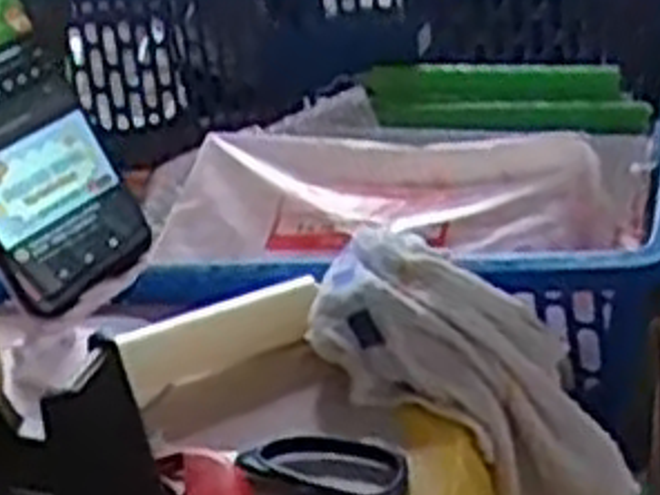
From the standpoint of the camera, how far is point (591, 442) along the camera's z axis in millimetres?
628

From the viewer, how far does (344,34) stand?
1.064m

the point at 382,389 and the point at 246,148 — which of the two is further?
the point at 246,148

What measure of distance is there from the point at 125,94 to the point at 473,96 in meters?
0.317

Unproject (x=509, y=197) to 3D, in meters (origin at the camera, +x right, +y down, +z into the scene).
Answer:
(0.108, -0.030, 0.791)

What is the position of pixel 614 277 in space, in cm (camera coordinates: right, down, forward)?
(14.3, 1.5, 65.9)

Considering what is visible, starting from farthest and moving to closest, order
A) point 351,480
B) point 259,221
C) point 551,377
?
point 259,221, point 551,377, point 351,480

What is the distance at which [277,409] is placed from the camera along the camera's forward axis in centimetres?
61.4

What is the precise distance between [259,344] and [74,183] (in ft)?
0.383

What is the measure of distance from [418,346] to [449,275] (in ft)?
0.146

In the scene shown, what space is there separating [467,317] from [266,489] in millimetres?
126

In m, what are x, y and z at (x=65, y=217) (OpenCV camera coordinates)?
(-0.121, -0.014, 0.603)

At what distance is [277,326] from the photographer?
63.7 centimetres

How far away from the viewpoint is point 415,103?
102.0 centimetres

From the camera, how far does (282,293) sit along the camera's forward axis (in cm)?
64.9

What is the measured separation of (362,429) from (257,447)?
0.154 feet

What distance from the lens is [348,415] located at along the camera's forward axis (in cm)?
59.6

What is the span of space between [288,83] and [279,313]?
496mm

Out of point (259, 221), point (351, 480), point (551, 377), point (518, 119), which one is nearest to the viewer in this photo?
point (351, 480)

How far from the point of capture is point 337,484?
557 mm

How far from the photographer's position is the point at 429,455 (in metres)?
0.571

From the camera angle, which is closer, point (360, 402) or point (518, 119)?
point (360, 402)

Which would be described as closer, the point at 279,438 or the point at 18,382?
the point at 279,438
